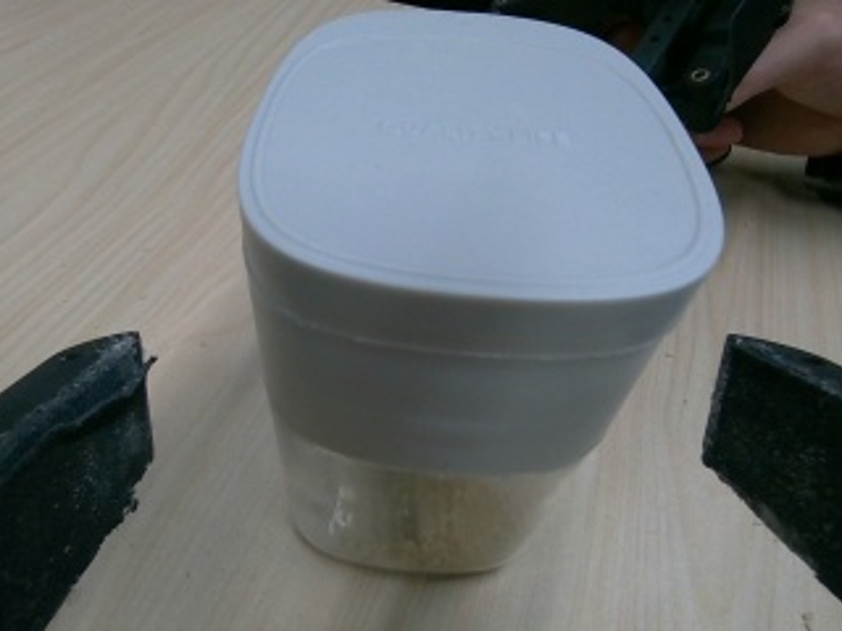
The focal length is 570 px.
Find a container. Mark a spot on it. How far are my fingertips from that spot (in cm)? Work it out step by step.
Where the fingertips would meet: at (425, 353), depth ≈ 11.4 cm
Container: at (440, 353), depth ≈ 8.1 cm
Forward = object depth − fingertip depth = 8.1 − 11.4 = -3.3 cm
Right of the fingertips ≈ -0.1 cm
Down from the fingertips ≈ -0.2 cm
Total distance = √(forward² + right² + down²) = √((-3.3)² + (-0.1)² + (-0.2)²) = 3.3 cm
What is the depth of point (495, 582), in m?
0.157
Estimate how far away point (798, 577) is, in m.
0.161
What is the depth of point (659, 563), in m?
0.162
